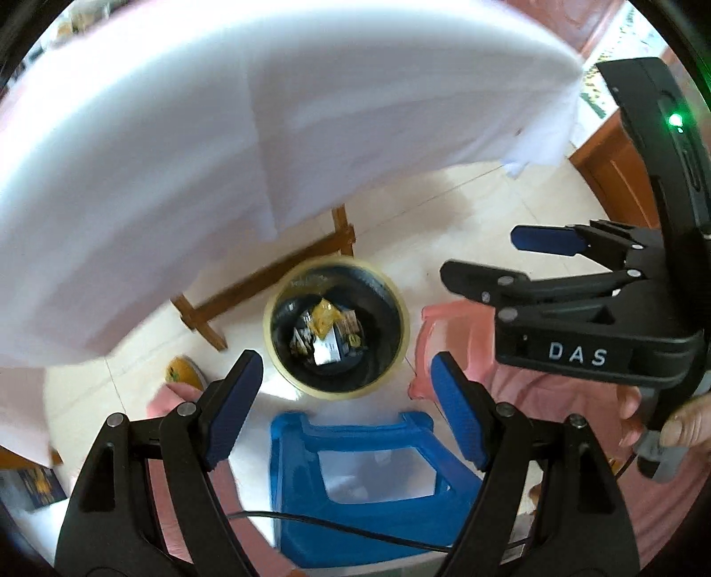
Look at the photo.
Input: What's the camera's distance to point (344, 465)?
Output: Roughly 58.3 cm.
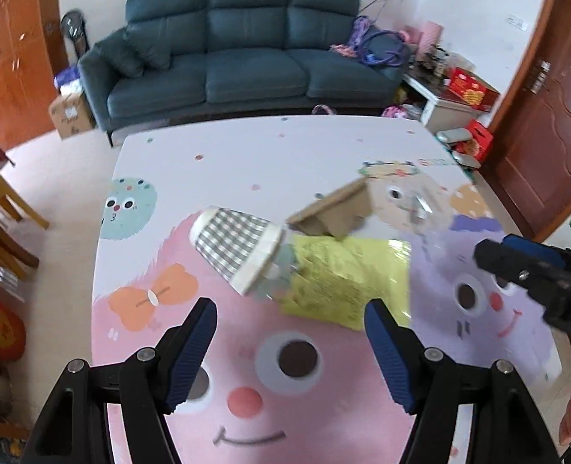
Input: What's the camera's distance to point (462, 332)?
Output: Roughly 27.9 cm.
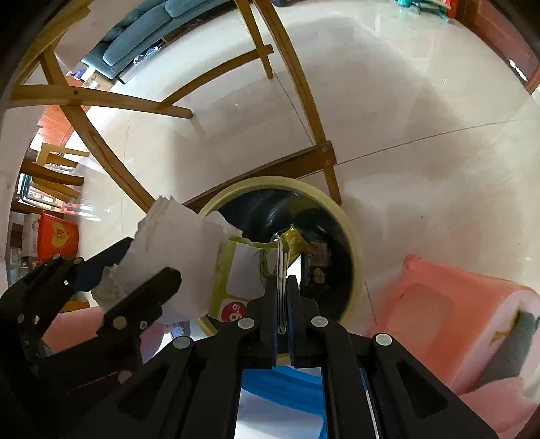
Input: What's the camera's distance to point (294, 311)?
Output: Roughly 9.1 cm.
